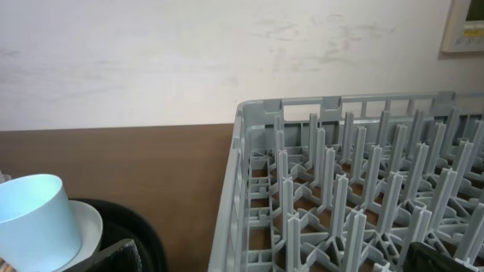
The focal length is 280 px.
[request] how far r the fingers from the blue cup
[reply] 26.8cm from the fingertips.
